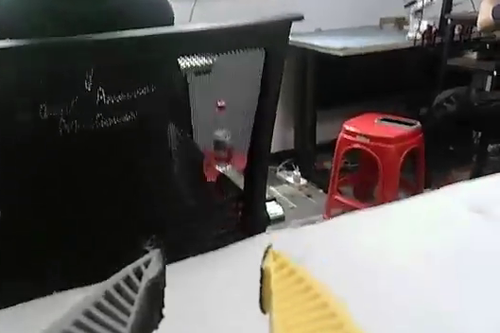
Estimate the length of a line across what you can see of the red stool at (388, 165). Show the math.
Actual size ≈ 34.7 cm
Edges: (332, 165), (424, 165)
Apparent size = 424 − 332 = 92 px
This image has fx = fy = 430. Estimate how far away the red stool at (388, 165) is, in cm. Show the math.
Distance from the camera = focal length × actual size / apparent size = 430 × 34.7 / 92 = 162.2 cm
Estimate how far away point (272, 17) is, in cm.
50.9
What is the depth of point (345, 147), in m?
1.665
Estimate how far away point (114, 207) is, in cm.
59.8
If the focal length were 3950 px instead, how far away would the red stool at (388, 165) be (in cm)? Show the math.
Distance from the camera = focal length × actual size / apparent size = 3950 × 34.7 / 92 = 1489.8 cm
